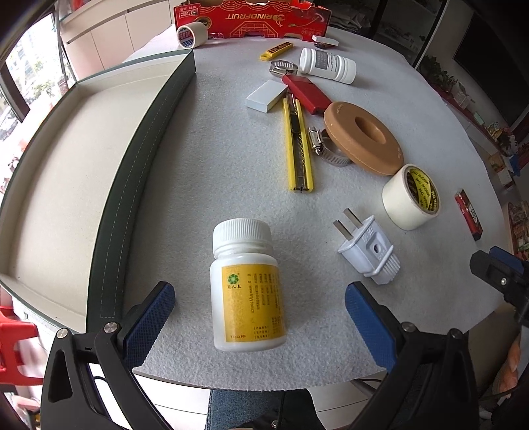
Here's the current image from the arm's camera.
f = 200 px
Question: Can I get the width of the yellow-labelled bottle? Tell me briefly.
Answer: Around 3.2 cm, I'd say.

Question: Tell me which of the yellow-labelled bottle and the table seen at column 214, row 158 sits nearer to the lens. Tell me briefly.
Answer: Closer: the yellow-labelled bottle

